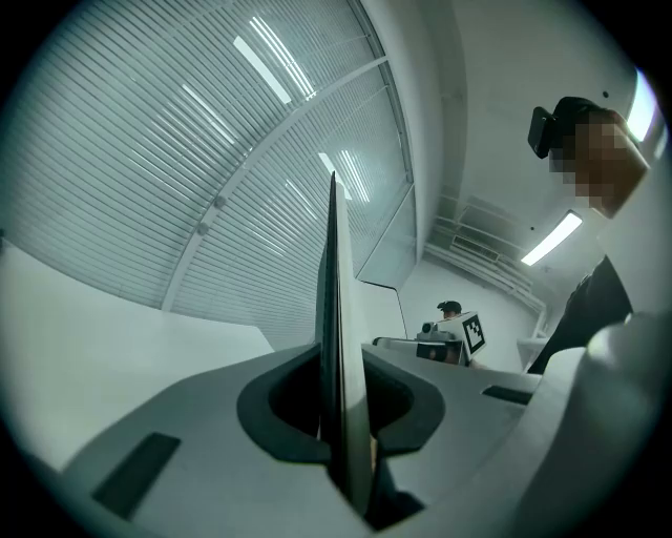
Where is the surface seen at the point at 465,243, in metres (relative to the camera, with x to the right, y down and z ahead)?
(2.918, -0.558, 2.958)

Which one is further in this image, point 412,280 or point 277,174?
point 412,280

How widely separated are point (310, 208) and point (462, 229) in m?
3.875

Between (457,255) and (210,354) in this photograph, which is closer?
(210,354)

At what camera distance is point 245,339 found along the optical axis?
0.684 meters

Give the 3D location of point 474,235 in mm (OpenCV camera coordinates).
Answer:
(3188, -743, 2936)

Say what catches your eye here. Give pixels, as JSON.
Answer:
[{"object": "cover", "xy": [334, 295]}]

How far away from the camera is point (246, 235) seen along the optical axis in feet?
2.062

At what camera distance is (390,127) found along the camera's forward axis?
1.026 m

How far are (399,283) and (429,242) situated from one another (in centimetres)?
146.2

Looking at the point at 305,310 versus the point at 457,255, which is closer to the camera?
the point at 305,310

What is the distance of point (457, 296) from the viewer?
3246 mm

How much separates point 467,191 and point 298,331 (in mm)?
3662

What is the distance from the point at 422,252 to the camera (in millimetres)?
3734

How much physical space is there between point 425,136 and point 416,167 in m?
0.452

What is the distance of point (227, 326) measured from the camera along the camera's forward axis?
677mm

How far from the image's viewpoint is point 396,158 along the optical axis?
4.213 ft

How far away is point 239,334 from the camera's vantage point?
2.263ft
